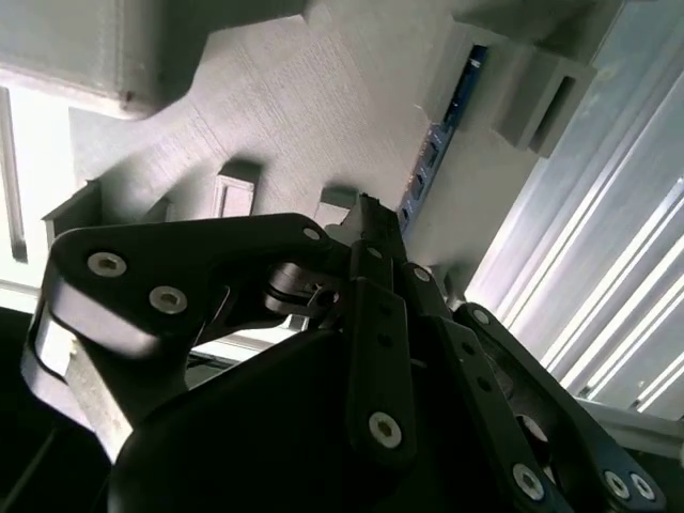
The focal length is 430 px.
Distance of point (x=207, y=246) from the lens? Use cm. approx. 9.4 centimeters
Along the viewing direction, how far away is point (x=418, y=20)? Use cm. approx. 16.4 centimeters
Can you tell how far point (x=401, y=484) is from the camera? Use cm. approx. 6.6 centimeters
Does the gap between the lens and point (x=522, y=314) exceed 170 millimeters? yes
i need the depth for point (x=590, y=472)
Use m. approx. 0.082 meters
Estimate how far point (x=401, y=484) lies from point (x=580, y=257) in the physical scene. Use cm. approx. 20.1 centimeters
